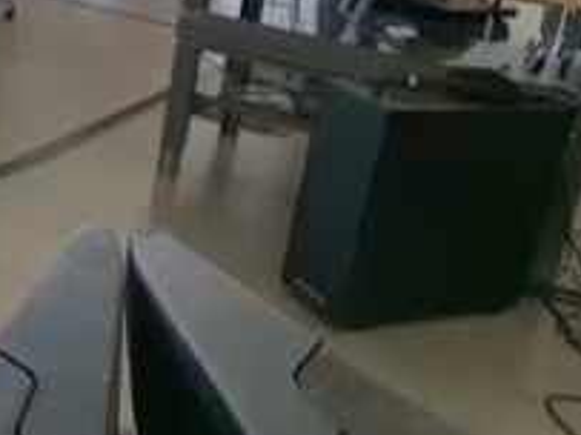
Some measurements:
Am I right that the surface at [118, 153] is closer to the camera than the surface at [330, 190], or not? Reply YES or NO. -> NO
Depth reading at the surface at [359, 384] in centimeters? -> 7
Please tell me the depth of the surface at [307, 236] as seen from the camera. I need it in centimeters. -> 234
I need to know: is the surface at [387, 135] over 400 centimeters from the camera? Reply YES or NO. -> NO
